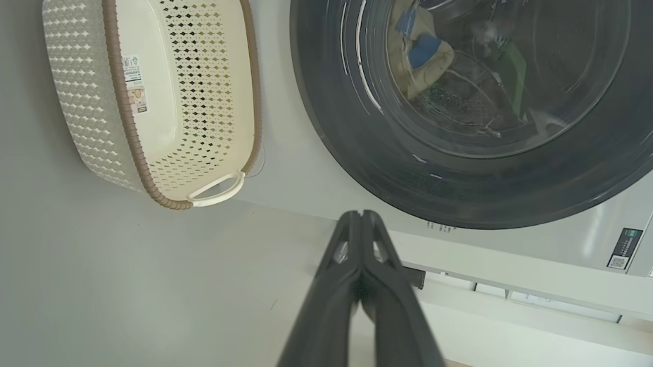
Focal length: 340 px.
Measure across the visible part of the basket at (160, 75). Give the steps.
Actual size ≈ 23.5 cm
Opposite edges: (57, 93), (256, 60)
Apparent size = √((256 - 57)² + (93 - 60)²) = 202 px
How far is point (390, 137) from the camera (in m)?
0.48
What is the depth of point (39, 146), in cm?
37.5
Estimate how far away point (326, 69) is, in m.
0.44
